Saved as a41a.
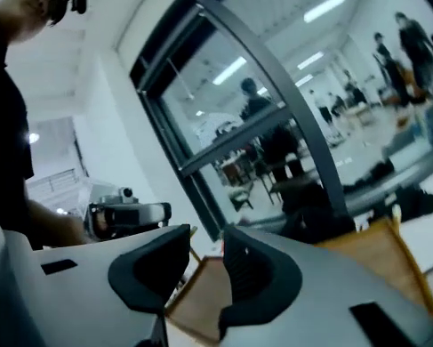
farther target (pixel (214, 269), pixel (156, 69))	Pixel (156, 69)
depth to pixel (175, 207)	91.9 cm
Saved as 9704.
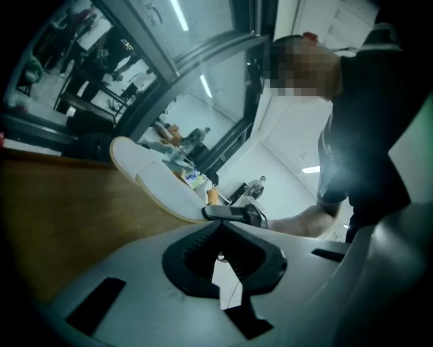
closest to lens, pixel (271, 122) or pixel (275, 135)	Pixel (271, 122)
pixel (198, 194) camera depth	135.6 cm
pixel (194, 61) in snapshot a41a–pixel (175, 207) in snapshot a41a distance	107.2 cm
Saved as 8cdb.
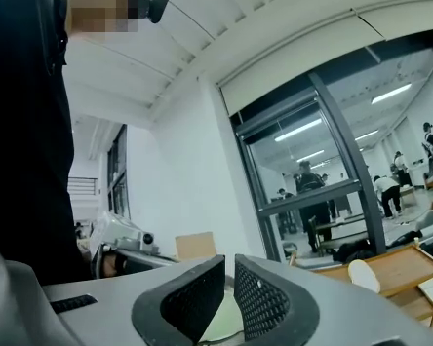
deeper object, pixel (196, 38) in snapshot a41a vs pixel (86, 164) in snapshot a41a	Pixel (86, 164) in snapshot a41a
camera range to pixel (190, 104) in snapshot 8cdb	158.1 cm
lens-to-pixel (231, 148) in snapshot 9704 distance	289.4 cm
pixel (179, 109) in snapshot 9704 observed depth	453.8 cm
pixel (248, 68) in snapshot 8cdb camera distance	138.4 cm
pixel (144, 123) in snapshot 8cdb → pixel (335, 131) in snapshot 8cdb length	226.2 cm
